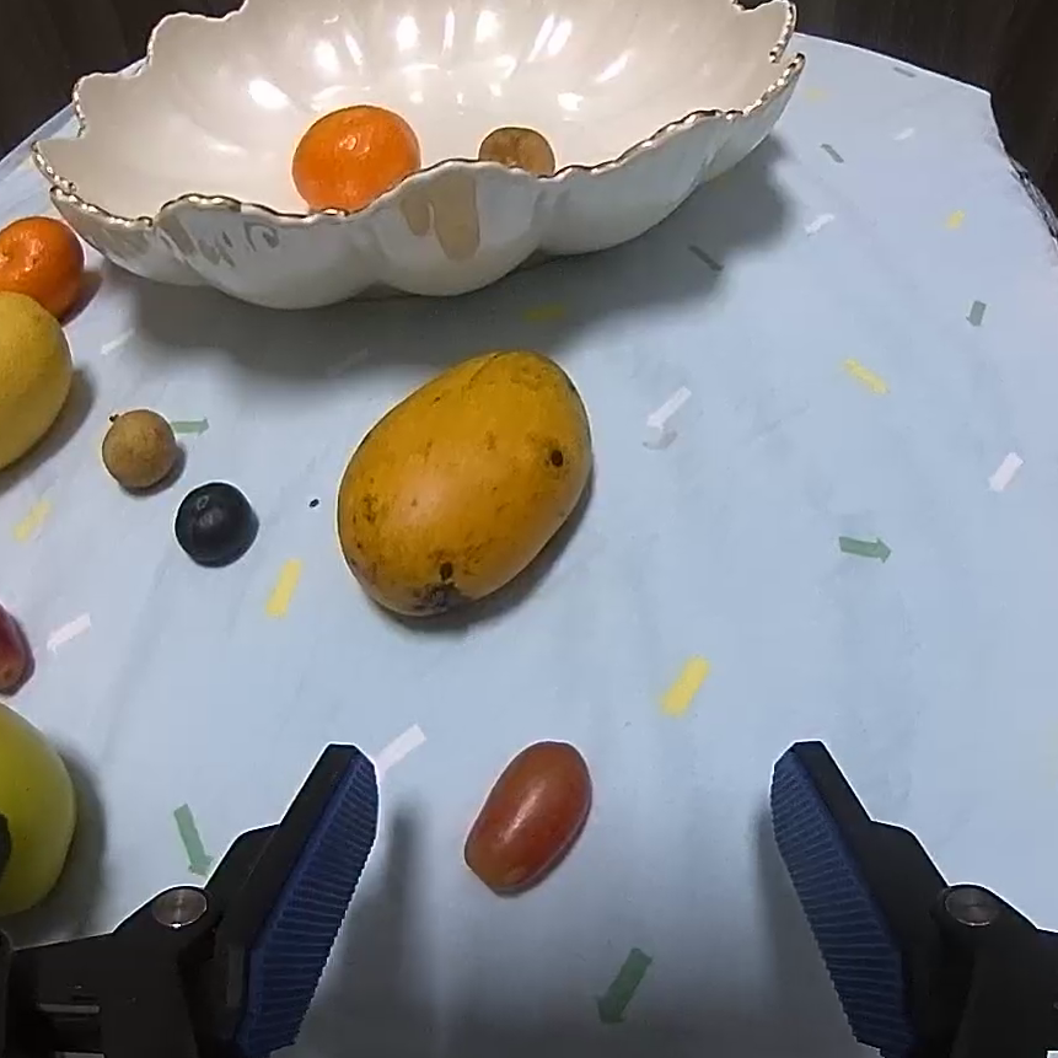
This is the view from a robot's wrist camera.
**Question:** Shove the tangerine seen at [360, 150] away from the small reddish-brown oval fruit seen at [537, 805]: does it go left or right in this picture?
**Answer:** left

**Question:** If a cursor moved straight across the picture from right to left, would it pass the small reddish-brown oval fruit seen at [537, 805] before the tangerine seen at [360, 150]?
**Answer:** yes

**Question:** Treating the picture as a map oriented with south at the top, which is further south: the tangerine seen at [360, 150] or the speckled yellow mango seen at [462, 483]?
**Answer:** the tangerine

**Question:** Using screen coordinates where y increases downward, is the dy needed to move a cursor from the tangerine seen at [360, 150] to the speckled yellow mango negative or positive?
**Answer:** positive

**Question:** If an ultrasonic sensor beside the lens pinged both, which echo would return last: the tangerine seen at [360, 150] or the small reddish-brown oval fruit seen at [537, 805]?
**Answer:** the tangerine

